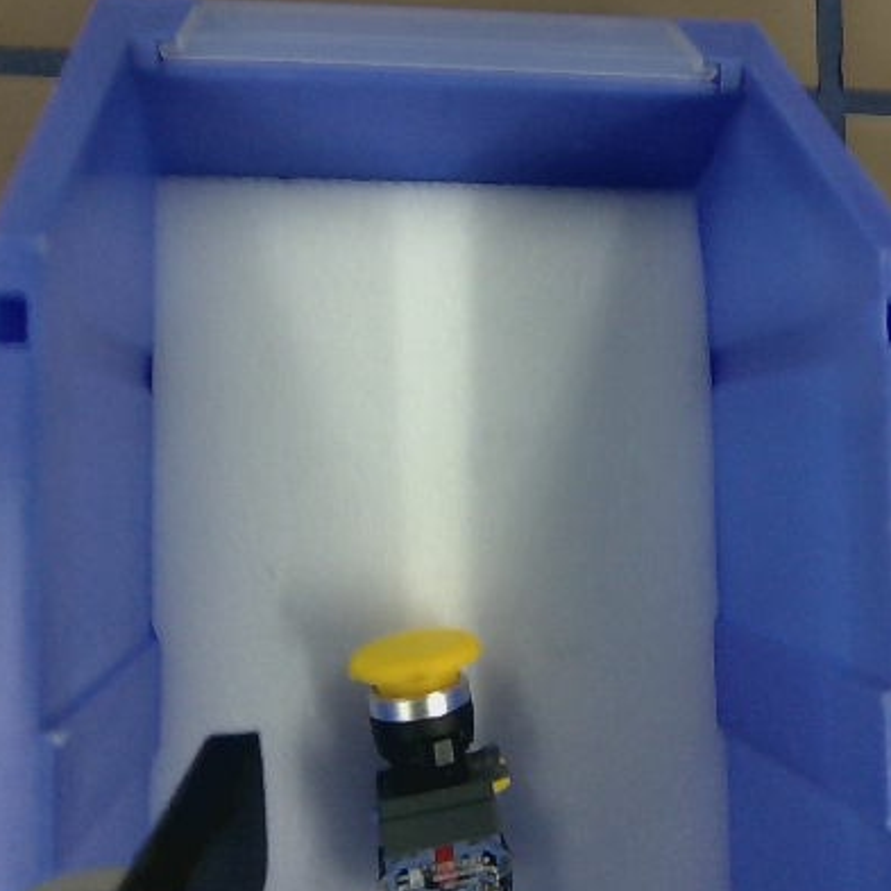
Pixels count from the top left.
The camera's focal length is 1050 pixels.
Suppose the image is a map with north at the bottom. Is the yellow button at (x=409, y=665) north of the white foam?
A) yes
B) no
A)

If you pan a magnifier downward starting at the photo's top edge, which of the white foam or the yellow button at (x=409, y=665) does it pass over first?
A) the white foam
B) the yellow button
A)

